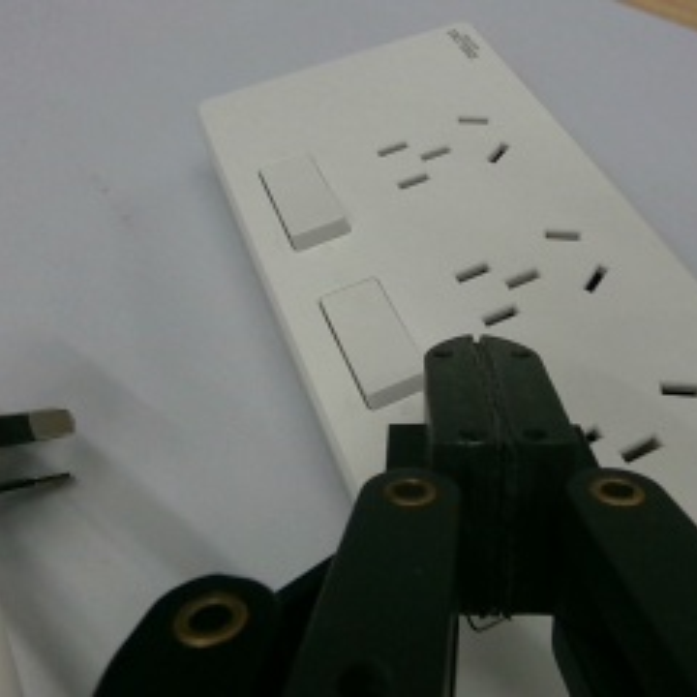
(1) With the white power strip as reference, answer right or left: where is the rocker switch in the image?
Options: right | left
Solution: left
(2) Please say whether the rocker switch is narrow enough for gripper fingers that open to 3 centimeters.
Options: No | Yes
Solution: Yes
